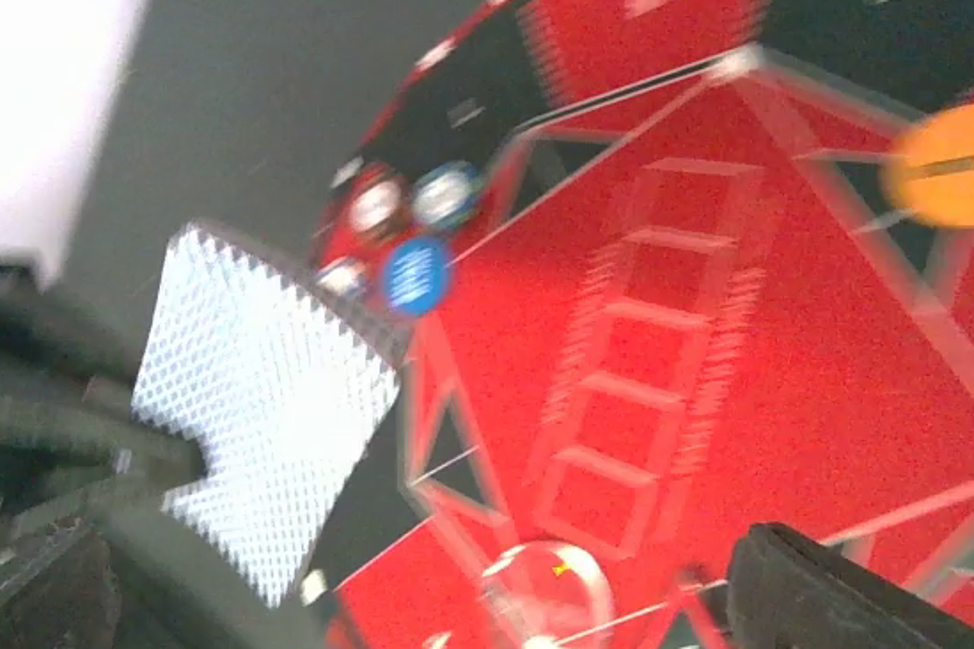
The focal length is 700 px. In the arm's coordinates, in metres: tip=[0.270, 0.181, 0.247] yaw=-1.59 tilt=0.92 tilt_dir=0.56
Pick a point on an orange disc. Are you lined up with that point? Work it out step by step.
Orange disc: pixel (930, 174)
Spot straight below the gripper: (767, 532)
Offset right in the picture ≈ 0.075 m
Offset up in the picture ≈ 0.133 m
Picture right, in the arm's axes = (cos(yaw), sin(yaw)) = (cos(-1.59), sin(-1.59)) = (-0.019, -1.000)
Picture up, in the arm's axes = (-sin(yaw), cos(yaw)) = (1.000, -0.019)
Move = offset right × picture right + offset up × picture up = 0.075 × (-0.019, -1.000) + 0.133 × (1.000, -0.019) = (0.132, -0.078) m
Goal = tip + move = (0.270, 0.181) + (0.132, -0.078) = (0.402, 0.103) m
Length of the move = √(0.132² + (-0.078)²) = 0.153 m
Lined up (within 0.02 m)? 0.153 ≥ 0.02, so no
